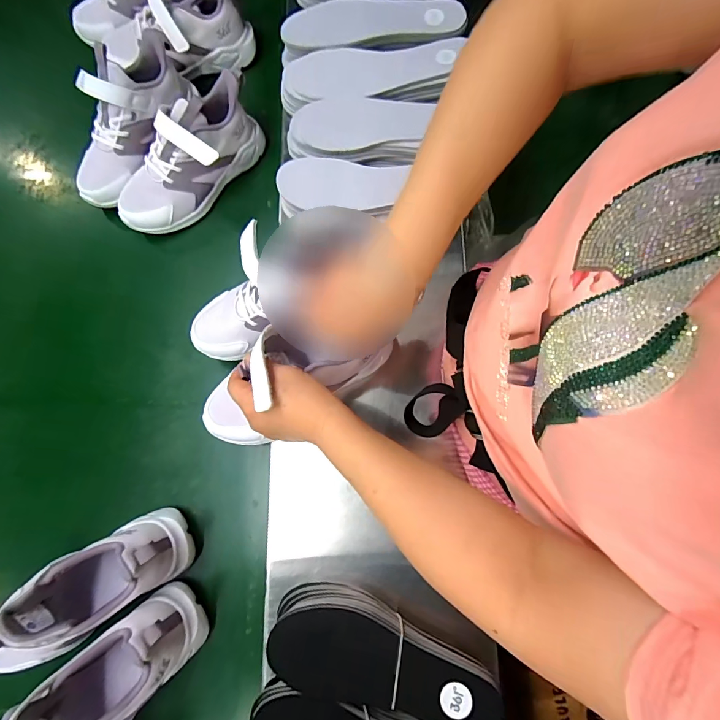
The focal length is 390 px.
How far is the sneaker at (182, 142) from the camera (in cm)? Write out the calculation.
Edge pixels: (240, 84), (117, 208)
Actual span parallel to the image plane ~ 22.5 cm
Span in the image = sqrt((240 - 117)**2 + (208 - 84)**2) = 175 px
Depth = focal length * actual span / span in the image = 390 * 22.5 / 175 = 50.1 cm
